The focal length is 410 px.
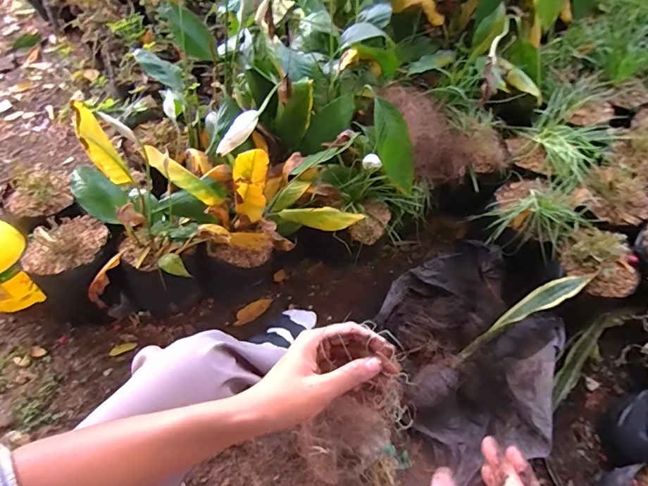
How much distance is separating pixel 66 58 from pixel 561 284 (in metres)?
1.558

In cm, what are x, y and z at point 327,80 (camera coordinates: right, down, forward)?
(0.6, -31.6, 80.0)

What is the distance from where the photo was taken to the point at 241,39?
73.0 cm

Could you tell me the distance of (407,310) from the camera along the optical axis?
2.899ft

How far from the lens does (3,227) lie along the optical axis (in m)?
0.788

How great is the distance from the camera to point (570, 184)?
0.805 m

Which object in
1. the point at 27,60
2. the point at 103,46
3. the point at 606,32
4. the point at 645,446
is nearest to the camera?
the point at 645,446

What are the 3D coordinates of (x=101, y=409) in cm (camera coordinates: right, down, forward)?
(-20.2, 15.1, 37.3)

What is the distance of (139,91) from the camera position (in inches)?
43.70

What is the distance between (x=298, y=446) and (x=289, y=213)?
0.421 m

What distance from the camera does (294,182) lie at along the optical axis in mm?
776

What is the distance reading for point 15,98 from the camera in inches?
49.70

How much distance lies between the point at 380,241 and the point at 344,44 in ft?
1.347

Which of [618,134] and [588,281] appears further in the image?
[618,134]

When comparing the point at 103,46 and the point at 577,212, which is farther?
the point at 103,46

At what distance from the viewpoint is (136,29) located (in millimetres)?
1173

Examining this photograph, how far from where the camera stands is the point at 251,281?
2.972 ft

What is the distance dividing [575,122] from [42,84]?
4.938 feet

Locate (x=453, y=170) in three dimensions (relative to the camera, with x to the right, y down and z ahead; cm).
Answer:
(26.1, -14.7, 82.6)

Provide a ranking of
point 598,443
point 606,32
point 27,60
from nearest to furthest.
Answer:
point 598,443, point 606,32, point 27,60

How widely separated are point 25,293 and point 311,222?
606 mm

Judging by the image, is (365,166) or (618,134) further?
(618,134)

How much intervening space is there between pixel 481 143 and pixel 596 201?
0.245 meters
